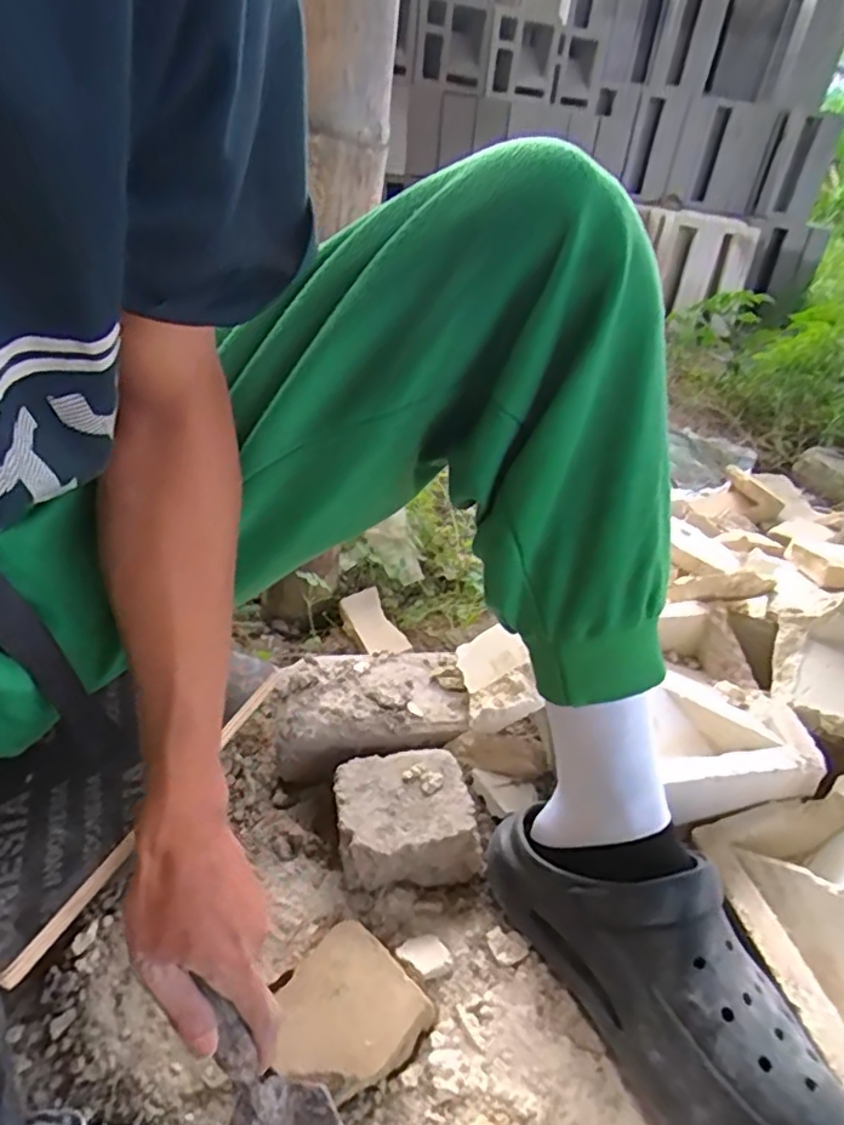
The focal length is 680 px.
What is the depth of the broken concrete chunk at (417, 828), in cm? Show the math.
Edges: (337, 821), (477, 821)
Physical span ≈ 11.5 cm
Span in pixels = 477 - 337 = 140 px
Depth = focal length · physical span / span in pixels = 680 · 11.5 / 140 = 55.9 cm
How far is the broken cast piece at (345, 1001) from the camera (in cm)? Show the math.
Edges: (388, 950), (275, 1070)
Physical span ≈ 11.1 cm
Span in pixels = √((388 - 275)² + (1070 - 950)²) = 165 px
Depth = focal length · physical span / span in pixels = 680 · 11.1 / 165 = 45.7 cm
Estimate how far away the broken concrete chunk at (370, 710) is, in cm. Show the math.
Edges: (273, 738), (463, 683)
Physical span ≈ 18.9 cm
Span in pixels = √((463 - 273)² + (738 - 683)²) = 198 px
Depth = focal length · physical span / span in pixels = 680 · 18.9 / 198 = 64.9 cm
